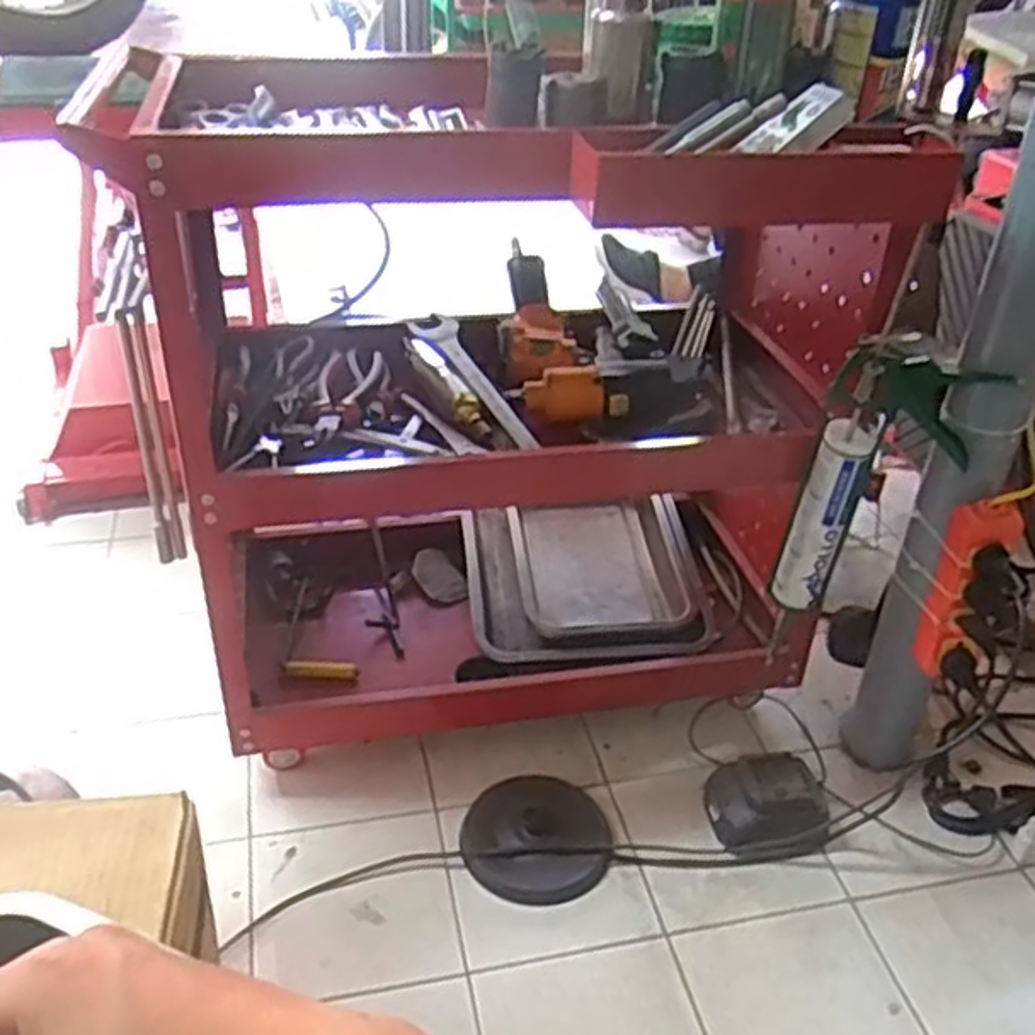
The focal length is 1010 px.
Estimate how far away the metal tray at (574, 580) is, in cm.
129.5
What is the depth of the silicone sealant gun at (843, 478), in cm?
104.2
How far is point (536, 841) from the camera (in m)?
1.06
